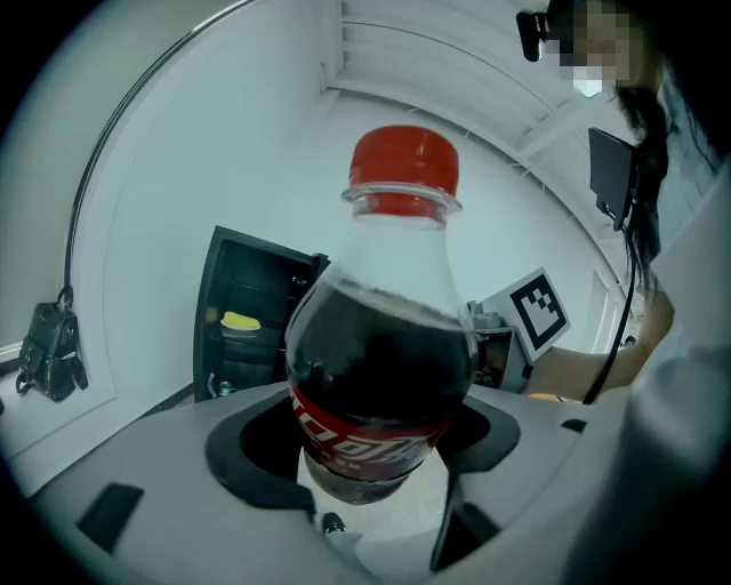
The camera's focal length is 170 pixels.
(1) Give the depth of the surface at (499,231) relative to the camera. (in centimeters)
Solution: Depth: 121.6 cm.
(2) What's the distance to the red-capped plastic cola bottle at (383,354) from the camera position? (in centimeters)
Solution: Its depth is about 5.8 cm.
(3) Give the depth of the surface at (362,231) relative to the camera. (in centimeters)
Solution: It's about 6.8 cm away.
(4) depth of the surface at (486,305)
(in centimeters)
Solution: Roughly 16.2 cm from the viewpoint.
